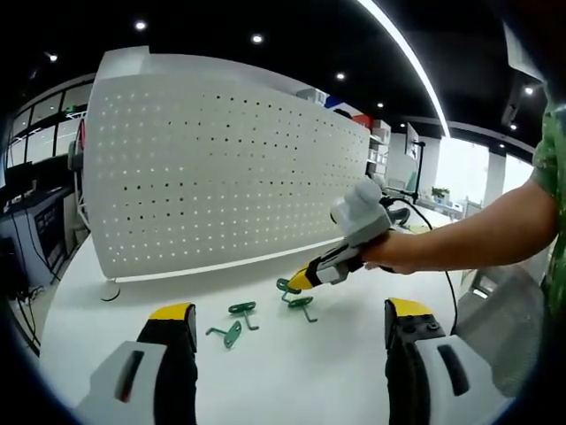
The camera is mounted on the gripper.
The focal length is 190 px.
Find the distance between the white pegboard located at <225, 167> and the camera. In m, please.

0.315

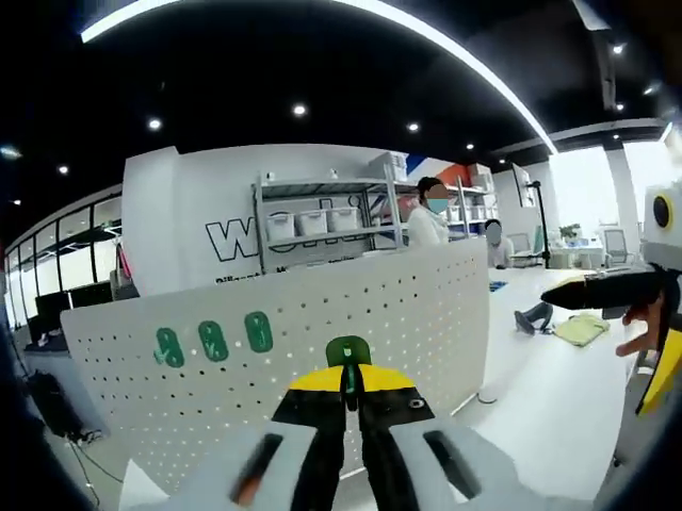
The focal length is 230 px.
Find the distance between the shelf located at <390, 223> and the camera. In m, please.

2.763

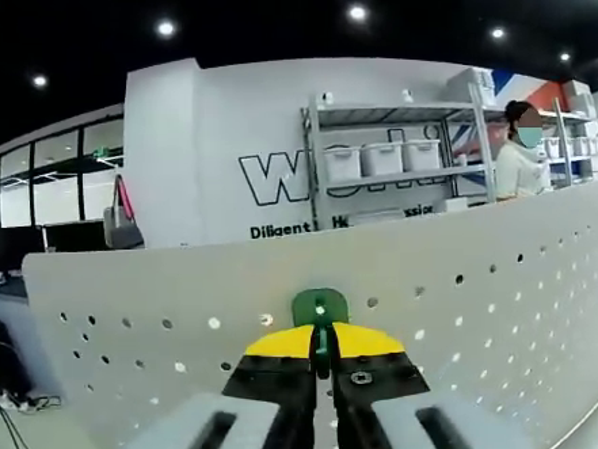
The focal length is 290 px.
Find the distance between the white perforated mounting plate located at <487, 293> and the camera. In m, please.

0.141

